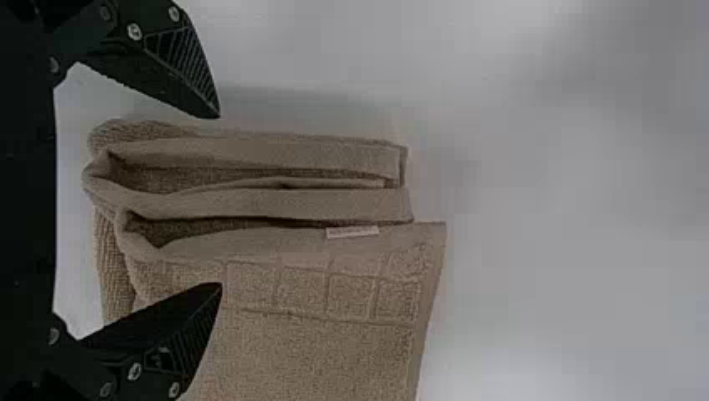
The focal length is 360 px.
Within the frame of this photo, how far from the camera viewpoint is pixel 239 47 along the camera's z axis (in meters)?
0.22

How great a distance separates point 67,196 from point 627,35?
1.226 feet

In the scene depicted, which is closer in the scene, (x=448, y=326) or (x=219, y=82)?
(x=219, y=82)

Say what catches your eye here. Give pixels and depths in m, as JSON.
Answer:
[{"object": "towel", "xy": [335, 355], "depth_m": 0.225}, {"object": "folds", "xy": [276, 201], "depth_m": 0.194}]

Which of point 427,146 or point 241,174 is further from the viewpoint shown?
point 427,146

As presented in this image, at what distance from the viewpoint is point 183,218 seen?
19.1cm

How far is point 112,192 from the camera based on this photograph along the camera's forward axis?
18.1 centimetres

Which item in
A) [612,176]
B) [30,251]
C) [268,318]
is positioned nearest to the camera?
[30,251]

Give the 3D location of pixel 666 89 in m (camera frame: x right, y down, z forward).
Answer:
(0.210, -0.075, 0.246)

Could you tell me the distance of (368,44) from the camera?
0.22 m

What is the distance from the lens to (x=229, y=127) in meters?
0.23

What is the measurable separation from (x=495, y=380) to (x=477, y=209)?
5.37 inches

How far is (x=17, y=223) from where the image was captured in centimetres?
9.2

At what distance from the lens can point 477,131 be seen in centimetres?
24.0

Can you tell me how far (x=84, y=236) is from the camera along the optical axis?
23.0cm

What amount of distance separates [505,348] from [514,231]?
3.60 inches

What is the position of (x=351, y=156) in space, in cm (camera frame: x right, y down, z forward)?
(-0.4, -2.4, 20.5)

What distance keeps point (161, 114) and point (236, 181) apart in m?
0.07
